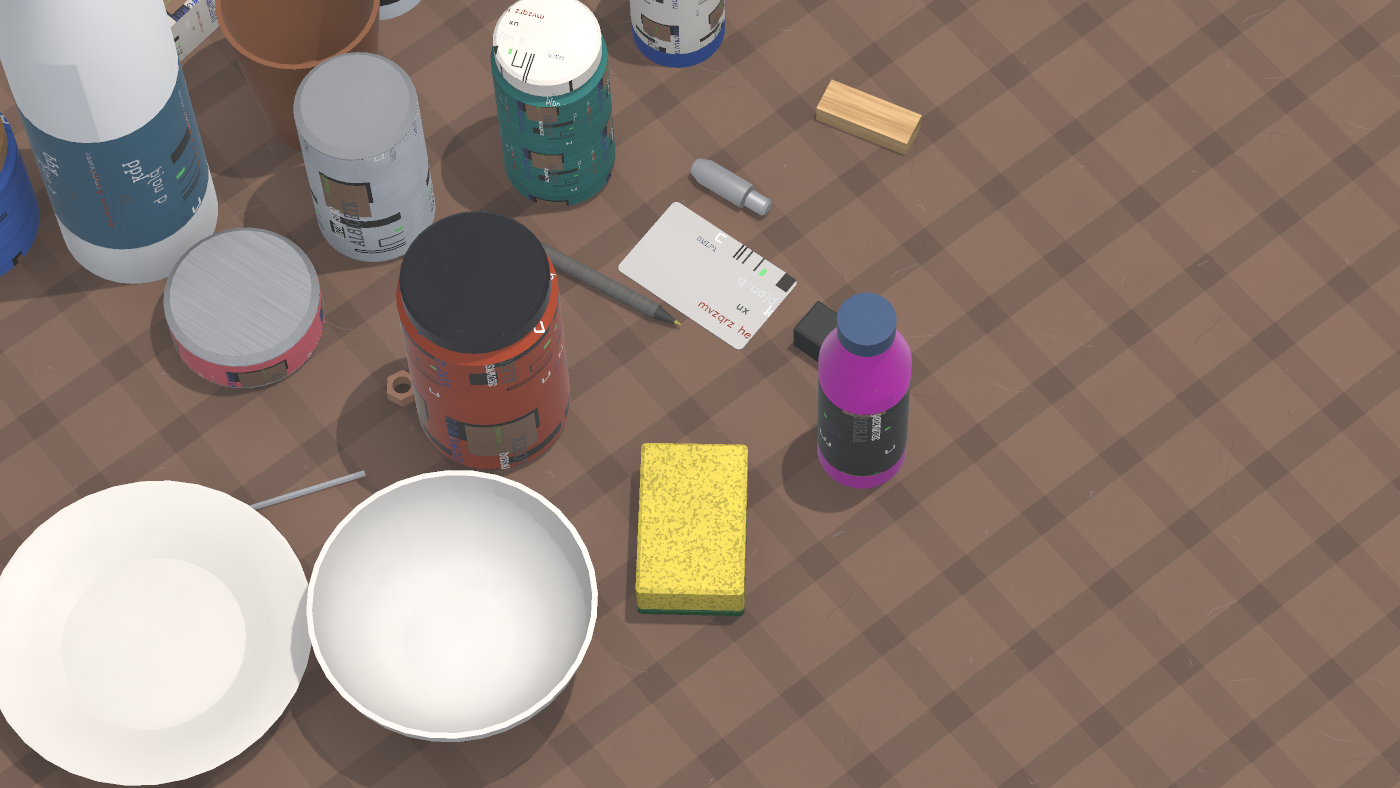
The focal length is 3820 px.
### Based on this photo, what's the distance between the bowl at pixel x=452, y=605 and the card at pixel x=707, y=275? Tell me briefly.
Roughly 0.24 meters in a straight line.

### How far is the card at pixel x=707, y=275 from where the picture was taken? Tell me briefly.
2.11 meters from the camera.

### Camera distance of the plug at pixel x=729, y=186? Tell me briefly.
About 2.12 meters from the camera.

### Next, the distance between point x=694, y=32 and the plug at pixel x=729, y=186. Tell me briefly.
Straight line: 0.09 meters.

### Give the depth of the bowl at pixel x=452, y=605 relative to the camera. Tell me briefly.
It's 2.02 meters away.

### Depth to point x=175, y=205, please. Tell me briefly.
The depth is 2.06 meters.

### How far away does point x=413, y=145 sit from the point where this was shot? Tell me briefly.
It's about 2.04 meters away.

